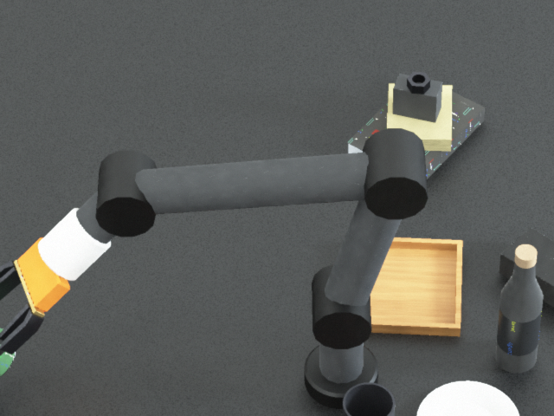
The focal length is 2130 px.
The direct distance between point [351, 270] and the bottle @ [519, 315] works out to 0.28 m.
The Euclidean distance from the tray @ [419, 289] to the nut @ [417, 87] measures 0.33 m.
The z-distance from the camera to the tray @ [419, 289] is 3.21 m.
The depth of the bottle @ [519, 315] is 3.01 m.
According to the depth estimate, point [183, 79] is 3.54 m from the camera.
